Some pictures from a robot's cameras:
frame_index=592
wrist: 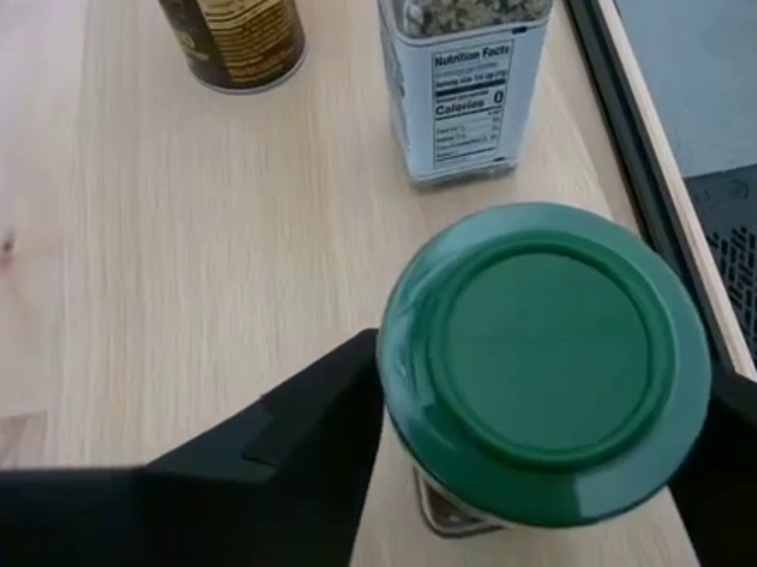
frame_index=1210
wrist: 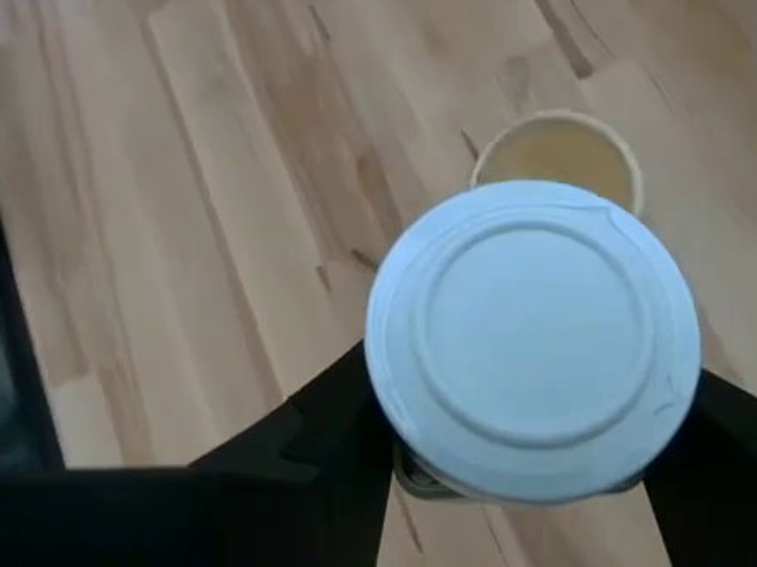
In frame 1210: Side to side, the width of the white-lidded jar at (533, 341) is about 44 mm.
